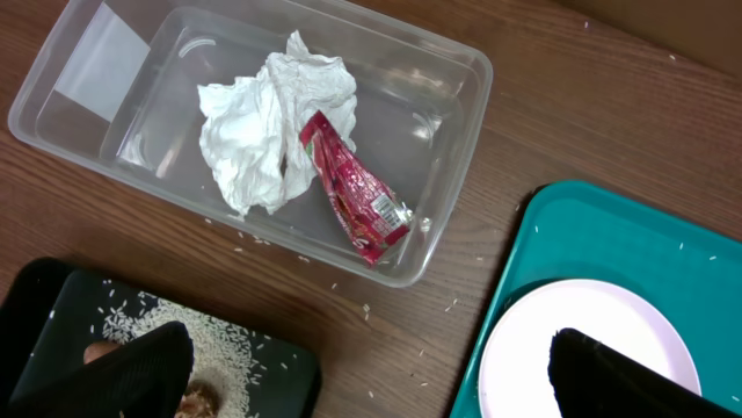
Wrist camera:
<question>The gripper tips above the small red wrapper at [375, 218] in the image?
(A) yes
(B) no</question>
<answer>(B)</answer>
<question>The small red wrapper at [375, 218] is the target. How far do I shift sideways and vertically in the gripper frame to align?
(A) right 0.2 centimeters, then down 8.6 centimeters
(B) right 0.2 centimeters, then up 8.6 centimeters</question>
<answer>(A)</answer>
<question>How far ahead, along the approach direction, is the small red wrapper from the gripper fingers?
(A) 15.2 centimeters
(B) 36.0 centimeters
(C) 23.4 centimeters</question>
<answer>(C)</answer>
